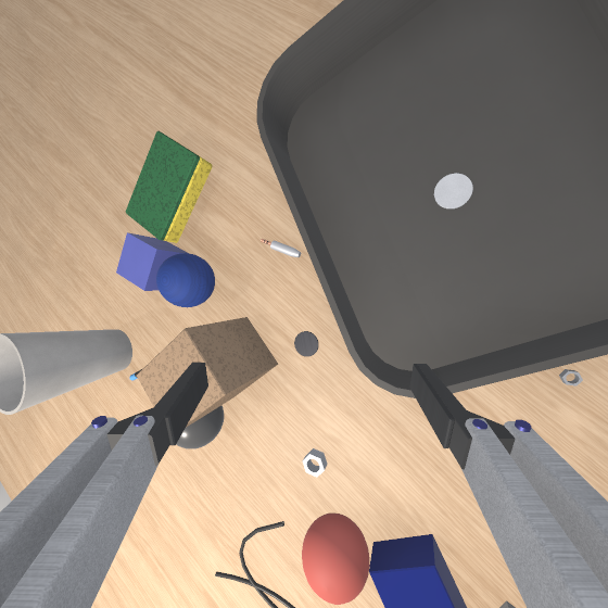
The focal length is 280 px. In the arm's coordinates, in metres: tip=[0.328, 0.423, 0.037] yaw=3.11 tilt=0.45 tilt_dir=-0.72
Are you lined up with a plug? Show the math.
Plug: pixel (282, 248)
Where the gripper would land: (351, 338)
Offset right in the image: about -0.065 m
Offset up in the image: about 0.082 m
Image right, in the arm's axes = (cos(yaw), sin(yaw)) = (cos(3.11), sin(3.11)) = (-1.000, 0.032)
Image up, in the arm's axes = (-sin(yaw), cos(yaw)) = (-0.032, -1.000)
Move = offset right * image right + offset up * image up = -0.065 * (-1.000, 0.032) + 0.082 * (-0.032, -1.000) = (0.062, -0.084) m
New position = tip + move = (0.328, 0.423) + (0.062, -0.084) = (0.390, 0.339) m
Distance to move = sqrt(0.062^2 + (-0.084)^2) = 0.104 m
Lined up (within 0.02 m)? 0.104 >= 0.02, so no
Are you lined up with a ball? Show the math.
Ball: pixel (186, 280)
Where the gripper would land: (351, 338)
Offset right in the image: about -0.144 m
Offset up in the image: about 0.051 m
Image right, in the arm's axes = (cos(yaw), sin(yaw)) = (cos(3.11), sin(3.11)) = (-1.000, 0.032)
Image up, in the arm's axes = (-sin(yaw), cos(yaw)) = (-0.032, -1.000)
Move = offset right * image right + offset up * image up = -0.144 * (-1.000, 0.032) + 0.051 * (-0.032, -1.000) = (0.142, -0.056) m
New position = tip + move = (0.328, 0.423) + (0.142, -0.056) = (0.470, 0.367) m
Distance to move = sqrt(0.142^2 + (-0.056)^2) = 0.153 m
Lined up (within 0.02 m)? 0.153 >= 0.02, so no
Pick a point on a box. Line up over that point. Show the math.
Box: pixel (223, 356)
Where the gripper would land: (351, 338)
Offset right in the image: about -0.090 m
Offset up in the image: about -0.010 m
Image right, in the arm's axes = (cos(yaw), sin(yaw)) = (cos(3.11), sin(3.11)) = (-1.000, 0.032)
Image up, in the arm's axes = (-sin(yaw), cos(yaw)) = (-0.032, -1.000)
Move = offset right * image right + offset up * image up = -0.090 * (-1.000, 0.032) + (-0.010) * (-0.032, -1.000) = (0.090, 0.007) m
New position = tip + move = (0.328, 0.423) + (0.090, 0.007) = (0.418, 0.430) m
Distance to move = sqrt(0.090^2 + 0.007^2) = 0.090 m
Lined up before moving (within 0.02 m)? 0.090 >= 0.02, so no
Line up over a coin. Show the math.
Coin: pixel (306, 343)
Where the gripper would land: (351, 338)
Offset right in the image: about -0.043 m
Offset up in the image: about -0.007 m
Image right, in the arm's axes = (cos(yaw), sin(yaw)) = (cos(3.11), sin(3.11)) = (-1.000, 0.032)
Image up, in the arm's axes = (-sin(yaw), cos(yaw)) = (-0.032, -1.000)
Move = offset right * image right + offset up * image up = -0.043 * (-1.000, 0.032) + (-0.007) * (-0.032, -1.000) = (0.043, 0.006) m
New position = tip + move = (0.328, 0.423) + (0.043, 0.006) = (0.371, 0.429) m
Distance to move = sqrt(0.043^2 + 0.006^2) = 0.043 m
Lined up before moving (within 0.02 m)? 0.043 >= 0.02, so no
